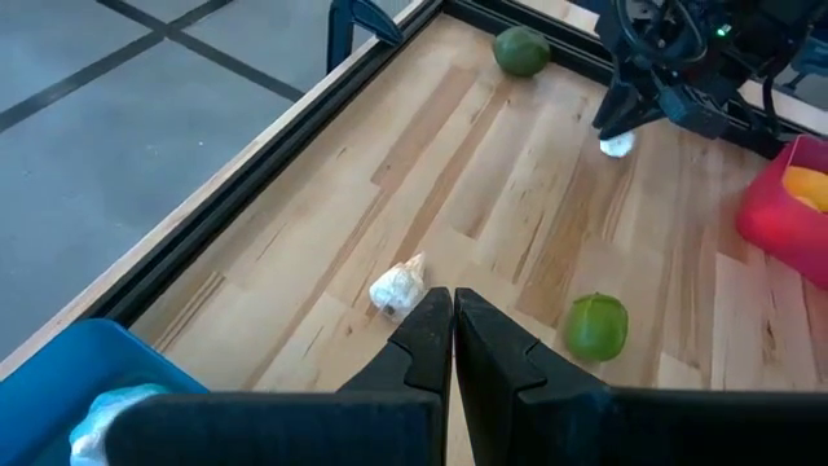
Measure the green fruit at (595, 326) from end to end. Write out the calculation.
True size ≈ 5.0 cm
Edge pixels: (592, 360), (600, 293)
Size in pixels = √((600 − 592)² + (360 − 293)²) = 67 px
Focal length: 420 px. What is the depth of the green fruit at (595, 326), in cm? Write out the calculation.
Distance = focal length × true size / size in pixels = 420 × 5.0 / 67 = 31.3 cm
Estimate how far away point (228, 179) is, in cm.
34.6
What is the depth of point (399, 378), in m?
0.061
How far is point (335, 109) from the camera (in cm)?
42.9
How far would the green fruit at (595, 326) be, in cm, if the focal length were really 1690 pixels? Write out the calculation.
Distance = focal length × true size / size in pixels = 1690 × 5.0 / 67 = 126.1 cm
